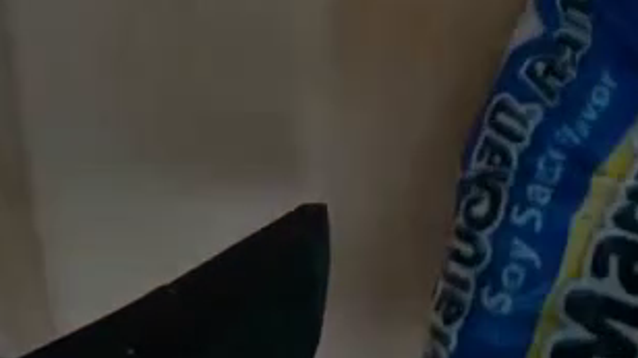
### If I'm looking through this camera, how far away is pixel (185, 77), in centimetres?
12 centimetres

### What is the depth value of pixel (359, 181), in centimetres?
13 centimetres

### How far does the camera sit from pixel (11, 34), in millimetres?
108 millimetres

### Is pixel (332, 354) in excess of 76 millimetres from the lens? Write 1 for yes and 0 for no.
1

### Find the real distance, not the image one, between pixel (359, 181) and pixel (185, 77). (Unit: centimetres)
4 centimetres

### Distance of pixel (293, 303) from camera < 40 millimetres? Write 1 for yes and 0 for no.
0

